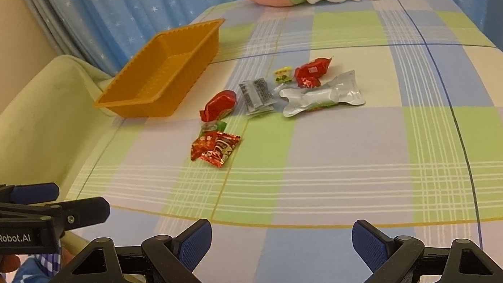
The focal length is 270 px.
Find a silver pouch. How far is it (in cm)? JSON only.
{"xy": [322, 95], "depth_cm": 35.9}
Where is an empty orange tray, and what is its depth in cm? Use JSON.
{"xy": [138, 104], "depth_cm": 39.6}
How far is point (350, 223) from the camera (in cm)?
25.8
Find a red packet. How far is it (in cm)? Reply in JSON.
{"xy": [218, 104], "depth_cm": 39.4}
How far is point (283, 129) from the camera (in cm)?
36.4
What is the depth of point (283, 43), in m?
0.52
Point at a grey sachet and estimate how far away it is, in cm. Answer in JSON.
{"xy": [256, 96], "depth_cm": 39.0}
